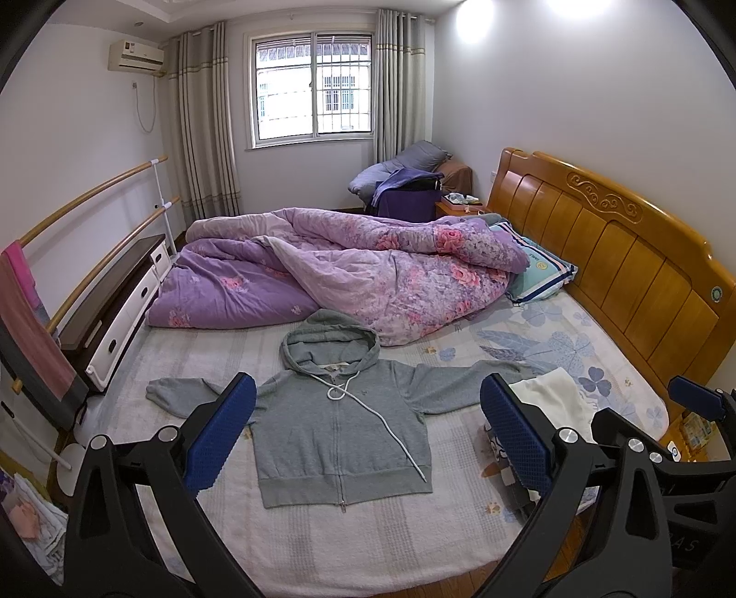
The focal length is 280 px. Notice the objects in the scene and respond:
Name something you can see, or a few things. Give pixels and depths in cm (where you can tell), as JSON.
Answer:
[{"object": "grey zip hoodie", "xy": [338, 428], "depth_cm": 68.1}, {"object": "purple floral quilt", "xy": [349, 272], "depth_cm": 104.5}, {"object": "wooden headboard", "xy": [620, 272]}, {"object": "white drawstring", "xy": [391, 430], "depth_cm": 67.7}]

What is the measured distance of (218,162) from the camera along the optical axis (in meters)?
2.56

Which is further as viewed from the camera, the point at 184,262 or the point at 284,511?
the point at 184,262

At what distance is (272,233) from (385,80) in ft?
7.51

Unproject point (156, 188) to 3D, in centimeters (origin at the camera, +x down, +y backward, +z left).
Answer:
(-114.1, -219.7, 224.3)

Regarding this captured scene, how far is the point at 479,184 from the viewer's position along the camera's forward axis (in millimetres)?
2159

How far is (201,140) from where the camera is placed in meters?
2.39

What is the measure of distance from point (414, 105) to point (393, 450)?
325.5 cm

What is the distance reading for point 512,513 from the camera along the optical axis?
0.45 m

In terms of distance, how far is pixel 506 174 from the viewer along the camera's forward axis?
5.264 ft

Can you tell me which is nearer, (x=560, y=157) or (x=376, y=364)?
(x=376, y=364)

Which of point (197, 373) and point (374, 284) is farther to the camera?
point (374, 284)

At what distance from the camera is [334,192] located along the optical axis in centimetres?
313.9

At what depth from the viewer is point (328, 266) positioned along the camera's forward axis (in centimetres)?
104.3

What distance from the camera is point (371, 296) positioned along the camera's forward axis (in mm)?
990

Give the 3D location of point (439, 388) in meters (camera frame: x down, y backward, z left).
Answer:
(0.272, -0.786, -0.211)

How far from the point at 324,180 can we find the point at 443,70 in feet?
6.16

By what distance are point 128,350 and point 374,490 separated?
1049mm
